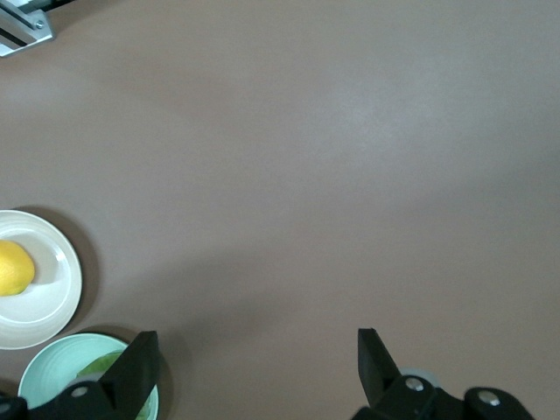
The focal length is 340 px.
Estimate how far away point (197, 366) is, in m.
0.508
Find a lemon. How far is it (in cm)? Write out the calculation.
Pixel: (14, 268)
Endpoints: (17, 244), (17, 293)
Apparent size = 293 - 244 = 49 px
Actual size ≈ 6.6 cm
Distance from the camera = focal length * actual size / apparent size = 340 * 6.6 / 49 = 45.8 cm
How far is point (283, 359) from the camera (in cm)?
50.9
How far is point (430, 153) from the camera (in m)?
0.496
